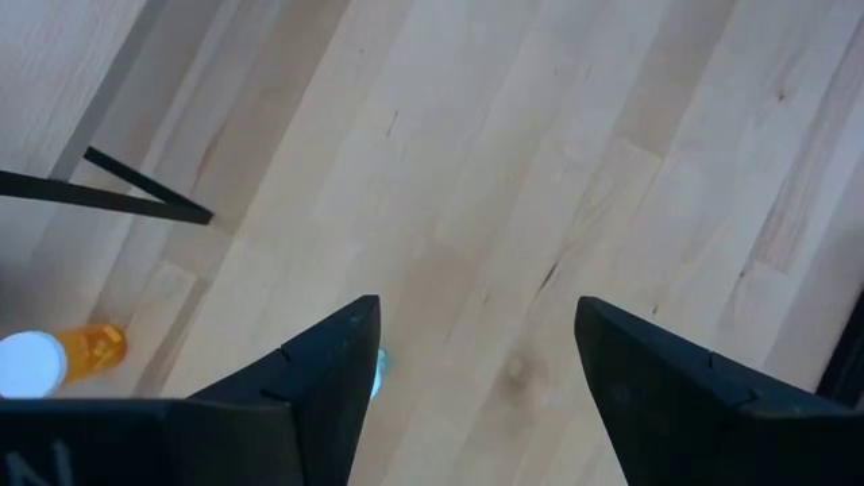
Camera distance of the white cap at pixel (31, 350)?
28.2 centimetres
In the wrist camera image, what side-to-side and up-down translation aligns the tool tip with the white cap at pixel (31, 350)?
left by 27.4 centimetres, down by 10.4 centimetres
